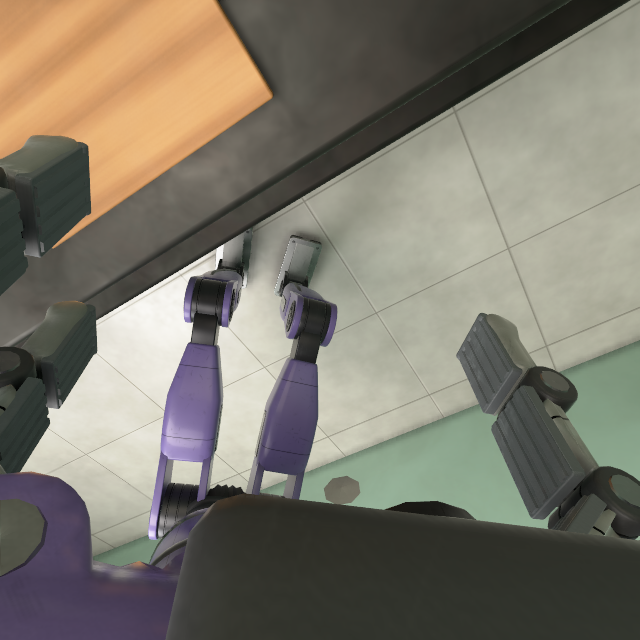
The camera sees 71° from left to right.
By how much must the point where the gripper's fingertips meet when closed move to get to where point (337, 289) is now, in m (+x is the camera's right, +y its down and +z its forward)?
(0.065, -0.090, 1.285)

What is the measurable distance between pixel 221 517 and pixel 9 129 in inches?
19.61

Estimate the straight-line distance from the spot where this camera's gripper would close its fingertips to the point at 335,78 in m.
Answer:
0.315

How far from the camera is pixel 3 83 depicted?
38.0 centimetres

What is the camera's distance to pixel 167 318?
1486 millimetres

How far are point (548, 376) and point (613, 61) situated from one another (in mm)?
1309

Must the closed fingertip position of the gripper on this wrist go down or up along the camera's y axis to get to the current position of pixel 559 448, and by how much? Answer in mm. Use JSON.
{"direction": "down", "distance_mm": 39}

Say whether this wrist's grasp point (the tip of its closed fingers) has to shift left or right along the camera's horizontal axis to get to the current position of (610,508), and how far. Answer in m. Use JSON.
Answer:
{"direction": "right", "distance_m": 0.074}

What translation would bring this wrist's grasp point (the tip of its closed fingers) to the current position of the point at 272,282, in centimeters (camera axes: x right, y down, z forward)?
(-14.0, -11.1, 126.3)

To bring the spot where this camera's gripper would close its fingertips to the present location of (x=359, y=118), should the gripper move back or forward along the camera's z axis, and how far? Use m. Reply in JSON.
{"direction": "forward", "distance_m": 0.260}

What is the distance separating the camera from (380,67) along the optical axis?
390 mm

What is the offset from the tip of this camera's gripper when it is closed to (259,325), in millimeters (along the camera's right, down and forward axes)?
(-193, 25, 1359)

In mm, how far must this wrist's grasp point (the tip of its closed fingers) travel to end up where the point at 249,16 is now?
323

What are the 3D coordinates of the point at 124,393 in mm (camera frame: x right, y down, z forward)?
(-726, 273, 1679)

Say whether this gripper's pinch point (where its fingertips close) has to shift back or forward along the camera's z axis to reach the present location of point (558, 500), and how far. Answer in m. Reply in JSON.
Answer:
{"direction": "back", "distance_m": 0.042}

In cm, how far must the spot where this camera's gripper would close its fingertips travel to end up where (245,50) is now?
31.1

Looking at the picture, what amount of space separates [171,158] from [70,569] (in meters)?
0.433

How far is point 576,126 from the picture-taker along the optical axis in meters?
1.169

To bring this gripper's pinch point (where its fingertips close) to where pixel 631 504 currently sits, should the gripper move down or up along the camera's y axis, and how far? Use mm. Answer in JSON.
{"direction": "down", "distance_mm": 48}

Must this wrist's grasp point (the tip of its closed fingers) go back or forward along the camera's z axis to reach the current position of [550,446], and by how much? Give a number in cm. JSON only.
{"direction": "back", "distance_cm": 4.0}
